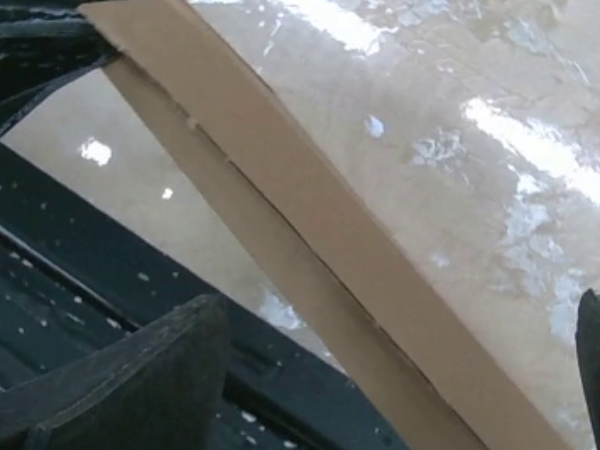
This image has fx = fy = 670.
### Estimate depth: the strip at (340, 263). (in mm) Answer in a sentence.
Relative to the camera, the strip at (340, 263) sits at a depth of 180mm.

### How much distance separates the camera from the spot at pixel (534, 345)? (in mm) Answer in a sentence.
The distance between the lens and the spot at pixel (534, 345) is 300mm.

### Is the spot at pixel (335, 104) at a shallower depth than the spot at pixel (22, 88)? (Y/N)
N

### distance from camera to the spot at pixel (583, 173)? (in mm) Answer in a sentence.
The depth of the spot at pixel (583, 173) is 295mm.

